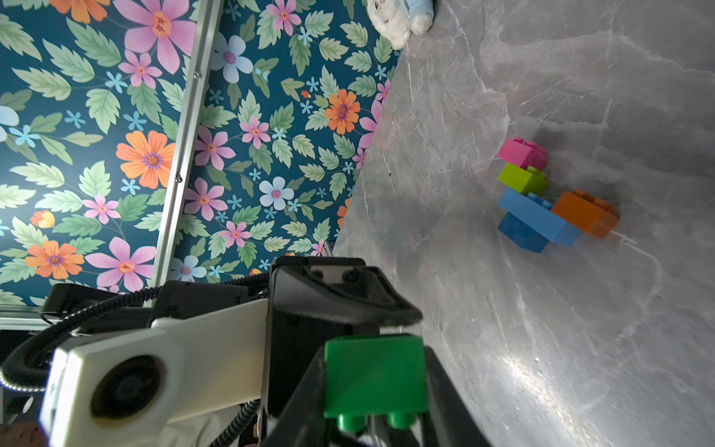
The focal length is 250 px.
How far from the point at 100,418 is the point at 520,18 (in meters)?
0.480

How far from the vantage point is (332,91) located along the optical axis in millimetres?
622

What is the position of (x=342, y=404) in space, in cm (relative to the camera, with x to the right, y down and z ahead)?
(-0.8, 5.4, 7.7)

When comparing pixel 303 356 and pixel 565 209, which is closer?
pixel 303 356

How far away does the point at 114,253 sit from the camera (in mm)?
612

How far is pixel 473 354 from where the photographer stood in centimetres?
27.9

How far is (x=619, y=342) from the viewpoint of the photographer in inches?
7.20

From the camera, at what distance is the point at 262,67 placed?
1.841 feet

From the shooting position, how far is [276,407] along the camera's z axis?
0.129 m

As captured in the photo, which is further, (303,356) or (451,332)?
(451,332)

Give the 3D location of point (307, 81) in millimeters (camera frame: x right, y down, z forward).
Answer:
(-147, -305, 598)

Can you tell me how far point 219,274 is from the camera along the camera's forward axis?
719 millimetres

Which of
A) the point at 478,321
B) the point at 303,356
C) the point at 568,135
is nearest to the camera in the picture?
the point at 303,356

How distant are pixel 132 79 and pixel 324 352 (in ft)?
2.273

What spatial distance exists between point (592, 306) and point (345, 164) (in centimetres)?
59.5

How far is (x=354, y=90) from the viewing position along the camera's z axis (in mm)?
636

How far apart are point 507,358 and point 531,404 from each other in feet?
0.121
